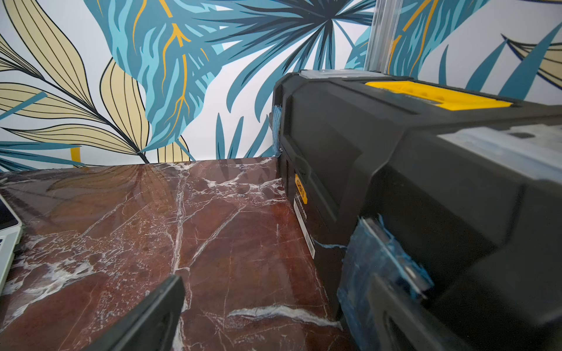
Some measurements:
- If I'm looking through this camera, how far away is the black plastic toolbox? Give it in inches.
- 5.3 in
